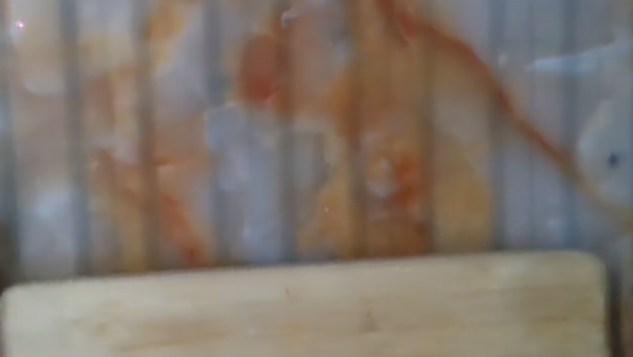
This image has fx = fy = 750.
The distance between the camera and pixel [405, 30] comes out to 0.424 metres.
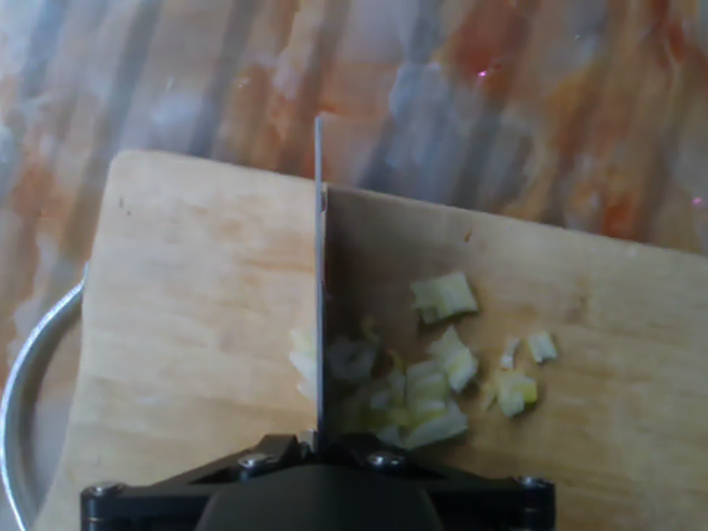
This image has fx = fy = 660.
The distance between the camera and pixel [518, 192] comes out to 0.310 metres.
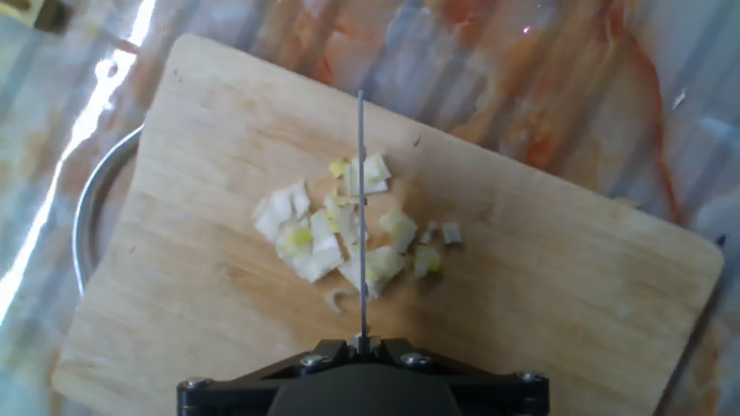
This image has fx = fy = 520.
The distance between the camera and pixel [630, 344] comes out to 0.294 metres.
